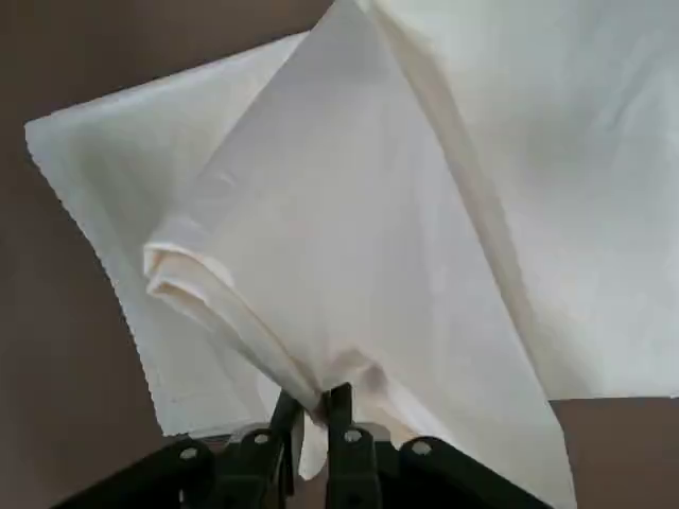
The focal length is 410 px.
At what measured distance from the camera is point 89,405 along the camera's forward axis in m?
0.321

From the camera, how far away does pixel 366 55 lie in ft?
0.655

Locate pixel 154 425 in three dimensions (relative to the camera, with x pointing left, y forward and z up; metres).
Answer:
(0.145, 0.318, -0.132)

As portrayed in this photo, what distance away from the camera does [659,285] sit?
9.32 inches

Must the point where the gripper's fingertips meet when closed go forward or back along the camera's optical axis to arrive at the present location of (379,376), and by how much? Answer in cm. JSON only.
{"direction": "forward", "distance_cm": 3.1}

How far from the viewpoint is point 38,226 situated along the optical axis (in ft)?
0.920

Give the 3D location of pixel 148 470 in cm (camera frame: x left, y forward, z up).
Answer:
(4.6, 9.6, -5.1)

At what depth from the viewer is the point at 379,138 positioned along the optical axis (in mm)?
201

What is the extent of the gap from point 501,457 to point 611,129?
19.7 centimetres

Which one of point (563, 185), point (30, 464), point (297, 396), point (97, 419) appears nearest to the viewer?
point (297, 396)

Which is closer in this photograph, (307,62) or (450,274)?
(307,62)

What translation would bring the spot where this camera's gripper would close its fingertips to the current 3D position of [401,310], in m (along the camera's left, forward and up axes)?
(-0.040, 0.058, 0.027)

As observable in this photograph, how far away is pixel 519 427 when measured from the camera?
0.252m

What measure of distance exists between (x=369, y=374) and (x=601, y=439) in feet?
0.656

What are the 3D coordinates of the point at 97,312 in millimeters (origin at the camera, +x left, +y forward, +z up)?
(176, 295, -40)

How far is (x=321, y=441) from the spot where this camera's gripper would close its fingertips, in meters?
0.015

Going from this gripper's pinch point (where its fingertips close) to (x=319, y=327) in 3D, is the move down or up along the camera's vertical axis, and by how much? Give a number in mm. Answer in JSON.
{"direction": "up", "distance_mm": 28}

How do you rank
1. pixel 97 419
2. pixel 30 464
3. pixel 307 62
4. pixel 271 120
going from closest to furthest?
1. pixel 271 120
2. pixel 307 62
3. pixel 97 419
4. pixel 30 464

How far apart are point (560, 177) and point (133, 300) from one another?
28.2 centimetres

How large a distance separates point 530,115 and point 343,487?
0.211 meters

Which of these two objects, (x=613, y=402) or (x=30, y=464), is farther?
(x=30, y=464)

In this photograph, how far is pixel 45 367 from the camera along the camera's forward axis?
0.316 metres

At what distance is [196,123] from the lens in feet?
0.777

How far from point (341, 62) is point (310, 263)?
0.101 m

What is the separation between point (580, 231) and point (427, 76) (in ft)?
0.406

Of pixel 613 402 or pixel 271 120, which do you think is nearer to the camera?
pixel 271 120

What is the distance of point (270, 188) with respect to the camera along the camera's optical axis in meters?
0.151
